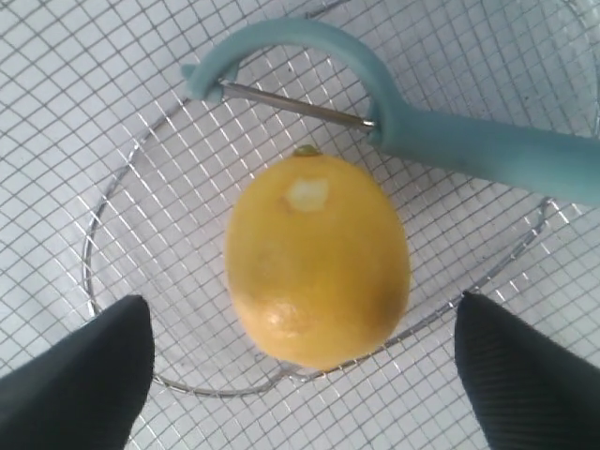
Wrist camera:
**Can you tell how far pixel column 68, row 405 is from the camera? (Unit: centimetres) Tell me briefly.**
I'd say 8.0cm.

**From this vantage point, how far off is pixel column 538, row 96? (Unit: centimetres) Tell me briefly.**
18.5cm from the camera.

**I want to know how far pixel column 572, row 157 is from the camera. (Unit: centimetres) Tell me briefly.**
Approximately 15.7cm.

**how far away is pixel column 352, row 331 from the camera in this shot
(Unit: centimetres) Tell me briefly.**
About 12.2cm.

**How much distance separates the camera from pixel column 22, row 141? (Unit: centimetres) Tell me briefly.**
It's 15.5cm away.

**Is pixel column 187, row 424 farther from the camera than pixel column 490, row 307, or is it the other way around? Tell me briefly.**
Pixel column 187, row 424 is more distant.

